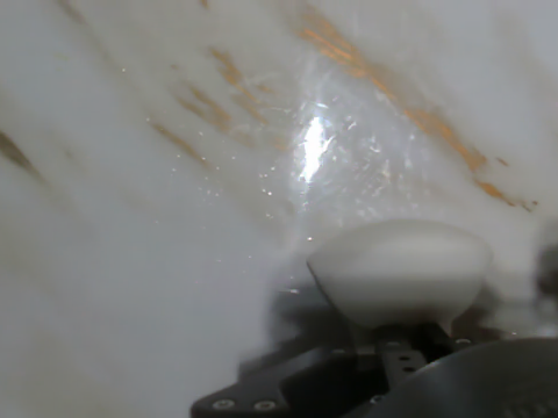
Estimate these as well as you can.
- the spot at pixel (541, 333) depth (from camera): 21.6 cm
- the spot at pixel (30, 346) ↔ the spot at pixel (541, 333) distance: 21.5 cm
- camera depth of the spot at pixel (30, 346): 23.1 cm
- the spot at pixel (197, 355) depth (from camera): 22.6 cm
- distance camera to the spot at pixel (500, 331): 21.7 cm
